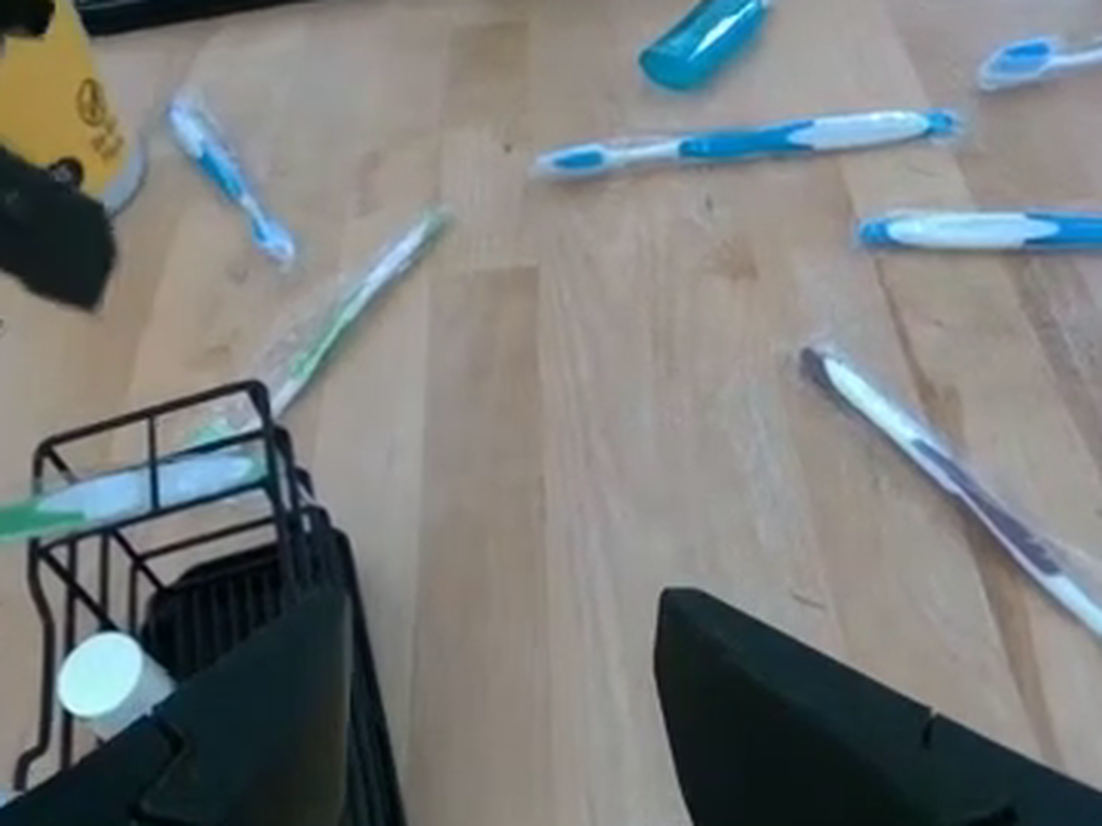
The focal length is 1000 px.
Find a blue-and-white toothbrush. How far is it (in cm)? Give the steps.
Location: (845, 130)
Endpoints: (534, 164), (959, 120)
Apparent size = sqrt((959 - 534)^2 + (164 - 120)^2) = 427 px
Physical size: about 19.3 cm
Depth = focal length * physical size / apparent size = 1000 * 19.3 / 427 = 45.2 cm
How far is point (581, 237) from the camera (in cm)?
45.8
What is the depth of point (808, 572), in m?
0.33
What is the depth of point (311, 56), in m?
0.61
